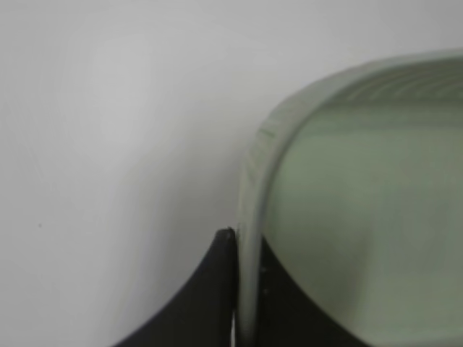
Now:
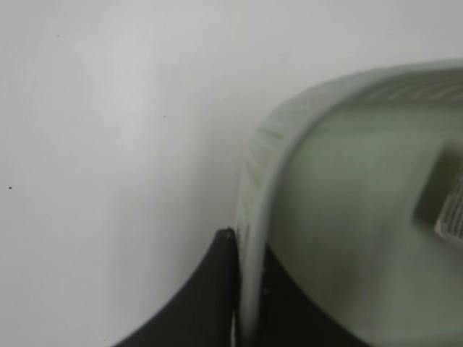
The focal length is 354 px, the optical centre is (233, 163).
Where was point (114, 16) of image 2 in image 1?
[134, 117]
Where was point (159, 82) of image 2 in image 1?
[158, 163]
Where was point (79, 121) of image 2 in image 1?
[98, 185]
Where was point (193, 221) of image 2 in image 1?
[170, 262]
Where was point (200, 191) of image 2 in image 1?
[177, 241]
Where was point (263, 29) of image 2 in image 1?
[234, 136]
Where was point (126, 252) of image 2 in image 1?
[118, 280]
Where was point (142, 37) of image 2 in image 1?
[151, 133]
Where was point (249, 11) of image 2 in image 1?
[225, 124]
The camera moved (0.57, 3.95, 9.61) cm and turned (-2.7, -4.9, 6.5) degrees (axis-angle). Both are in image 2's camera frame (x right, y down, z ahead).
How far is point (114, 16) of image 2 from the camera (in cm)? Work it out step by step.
Same point in image 1: (134, 117)
Lens distortion: small
With the camera's turn undone = (134, 117) rotated by (2.7, 4.9, -6.5) degrees = (160, 111)
Parallax in y = 111 - 16 = 95 px
Pixels from centre = 111 - 163 = -52 px
Depth = (focal length · move down - pixels from centre · move ahead) / parallax = (354 · 3.95 - (-52) · 9.61) / 95 = (1398.3 - (-499.72)) / 95 = 1898.02 / 95 = 20.0 cm
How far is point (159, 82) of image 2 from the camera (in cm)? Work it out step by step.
Same point in image 1: (158, 163)
Lens distortion: small
With the camera's turn undone = (158, 163) rotated by (2.7, 4.9, -6.5) degrees = (189, 153)
Parallax in y = 153 - 82 = 71 px
Pixels from centre = 153 - 163 = -10 px
Depth = (focal length · move down - pixels from centre · move ahead) / parallax = (354 · 3.95 - (-10) · 9.61) / 71 = (1398.3 - (-96.1)) / 71 = 1494.4 / 71 = 21.0 cm
